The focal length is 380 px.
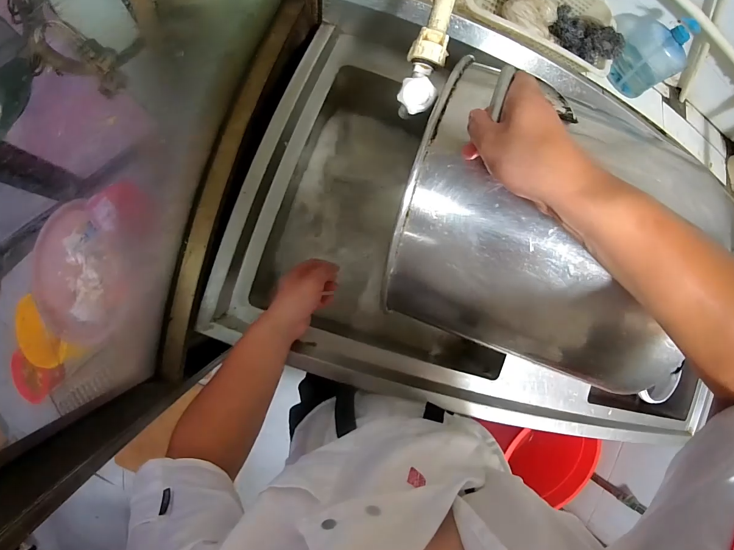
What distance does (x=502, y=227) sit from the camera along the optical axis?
352 mm

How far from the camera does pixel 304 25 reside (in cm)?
68.8

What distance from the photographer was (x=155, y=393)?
0.486 meters

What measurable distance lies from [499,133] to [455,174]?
107 mm

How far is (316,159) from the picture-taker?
81.3cm

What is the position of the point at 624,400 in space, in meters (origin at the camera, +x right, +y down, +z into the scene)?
(0.670, 0.336, 0.770)

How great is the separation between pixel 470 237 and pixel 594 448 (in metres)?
1.335

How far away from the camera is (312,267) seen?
1.774ft

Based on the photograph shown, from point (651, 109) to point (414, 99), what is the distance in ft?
2.350

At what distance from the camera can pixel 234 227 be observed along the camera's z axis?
0.615 meters

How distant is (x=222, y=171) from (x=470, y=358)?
2.245ft

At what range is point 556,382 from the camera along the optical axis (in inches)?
27.91

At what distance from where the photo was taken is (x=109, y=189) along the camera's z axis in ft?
2.758

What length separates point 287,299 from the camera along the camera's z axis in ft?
1.640

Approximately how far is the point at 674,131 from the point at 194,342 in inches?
45.94

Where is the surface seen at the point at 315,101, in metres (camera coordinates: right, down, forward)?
(-0.101, -0.331, 0.654)

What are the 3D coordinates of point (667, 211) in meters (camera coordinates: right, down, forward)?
(0.196, -0.041, 0.183)
